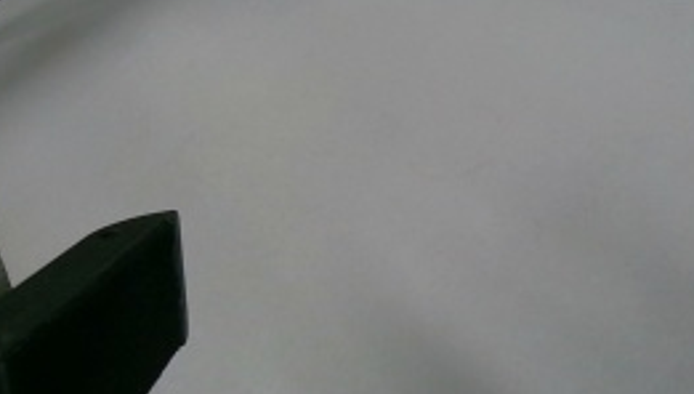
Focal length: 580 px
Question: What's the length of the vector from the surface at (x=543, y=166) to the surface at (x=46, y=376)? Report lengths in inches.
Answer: approx 6.6 inches

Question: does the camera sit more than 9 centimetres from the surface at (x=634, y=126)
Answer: Yes

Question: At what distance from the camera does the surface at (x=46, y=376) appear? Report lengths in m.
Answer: About 0.065 metres from the camera.

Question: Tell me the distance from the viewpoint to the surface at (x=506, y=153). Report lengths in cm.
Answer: The camera is 20.5 centimetres from the surface at (x=506, y=153).

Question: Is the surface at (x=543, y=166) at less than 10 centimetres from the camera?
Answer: No

